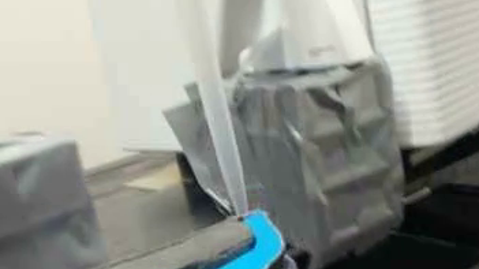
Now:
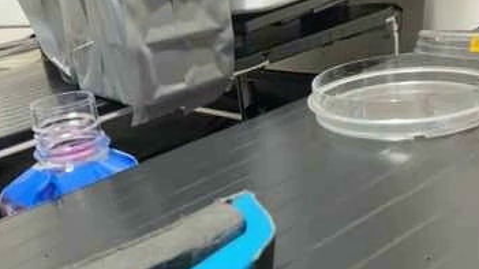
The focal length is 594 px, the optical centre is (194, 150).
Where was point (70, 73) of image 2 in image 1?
[228, 206]
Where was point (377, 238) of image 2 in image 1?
out of view
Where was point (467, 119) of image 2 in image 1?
out of view
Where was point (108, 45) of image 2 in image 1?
[280, 190]
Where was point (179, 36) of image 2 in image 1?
[352, 179]
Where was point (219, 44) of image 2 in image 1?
[389, 183]
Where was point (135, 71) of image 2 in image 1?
[312, 218]
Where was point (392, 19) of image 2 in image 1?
out of view
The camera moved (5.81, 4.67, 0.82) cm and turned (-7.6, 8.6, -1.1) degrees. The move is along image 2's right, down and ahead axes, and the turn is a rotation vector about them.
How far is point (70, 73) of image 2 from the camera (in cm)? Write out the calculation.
Match in image 1: (228, 206)
Lens distortion: small
Corrected for the turn = (228, 206) rotated by (7.6, -8.6, 1.1) degrees = (138, 127)
Parallax in x = 138 − 70 = 68 px
Pixels from centre = 138 − 194 = -56 px
Depth = (focal length × move right − pixels from centre × move ahead) / parallax = (594 × 5.81 − (-56) × 0.82) / 68 = (3451.14 − (-45.92)) / 68 = 3497.06 / 68 = 51.4 cm
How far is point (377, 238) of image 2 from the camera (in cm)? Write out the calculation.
Match in image 1: out of view, so can't triangulate
Depth ≈ 19.9 cm
